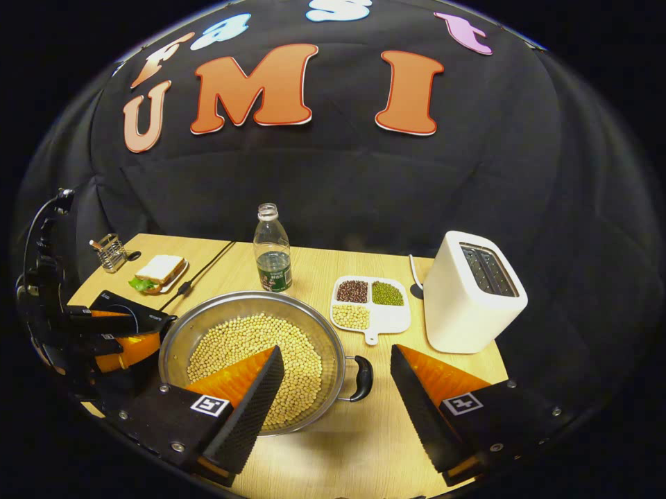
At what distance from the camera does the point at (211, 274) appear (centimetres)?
That's 50.1cm.
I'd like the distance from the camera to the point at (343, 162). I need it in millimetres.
Maybe 579mm.
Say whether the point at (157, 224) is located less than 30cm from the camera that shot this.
Nope
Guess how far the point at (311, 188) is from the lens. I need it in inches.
It's roughly 24.8in from the lens.
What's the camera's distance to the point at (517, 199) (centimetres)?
Approximately 55.2cm.
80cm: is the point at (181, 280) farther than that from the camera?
Nope
